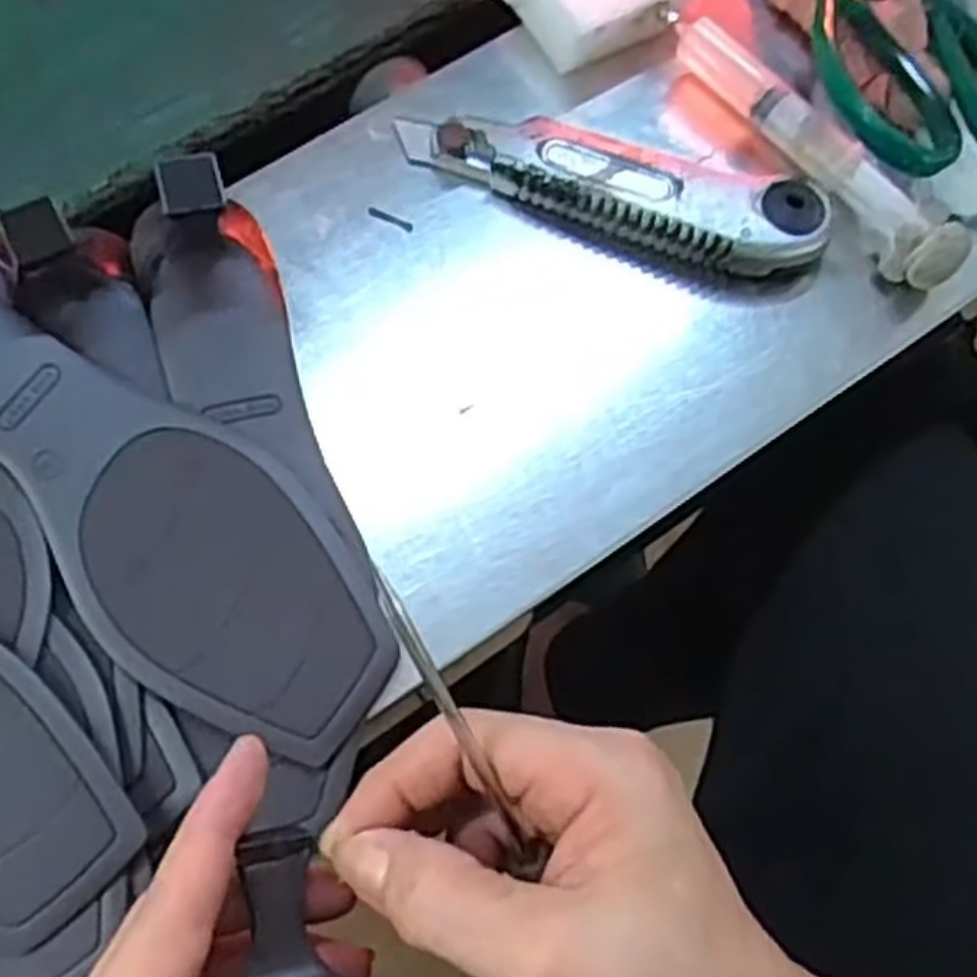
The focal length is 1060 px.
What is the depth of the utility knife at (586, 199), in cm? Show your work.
Edge pixels: (396, 136), (827, 240)
Actual size across the line of sight ≈ 16.7 cm
Apparent size = √((827 − 396)² + (240 − 136)²) = 443 px
Depth = focal length × actual size / apparent size = 1060 × 16.7 / 443 = 40.0 cm
